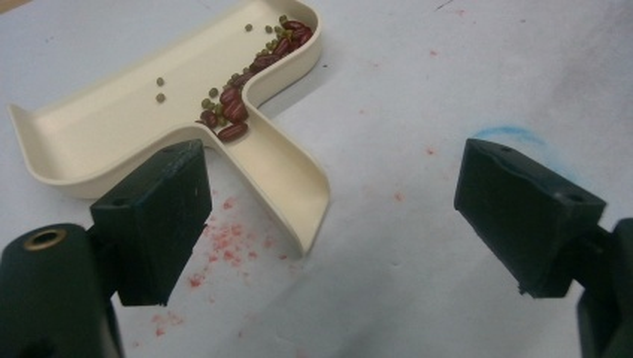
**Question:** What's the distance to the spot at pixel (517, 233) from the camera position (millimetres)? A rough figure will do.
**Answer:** 78

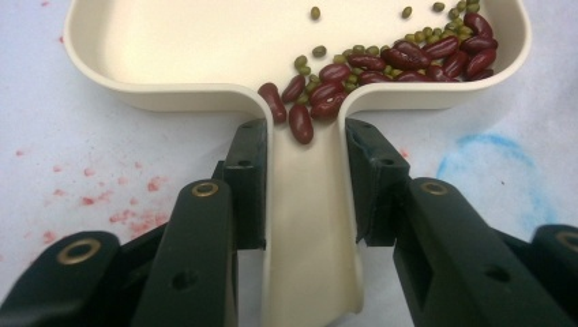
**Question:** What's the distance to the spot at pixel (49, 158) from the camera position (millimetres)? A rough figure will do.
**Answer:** 116

